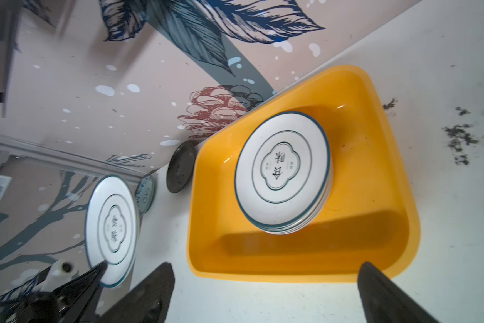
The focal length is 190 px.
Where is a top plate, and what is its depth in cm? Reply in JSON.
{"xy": [282, 168], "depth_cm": 31.0}
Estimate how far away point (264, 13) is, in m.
0.309
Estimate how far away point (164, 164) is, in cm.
69.5
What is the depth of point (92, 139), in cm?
54.5
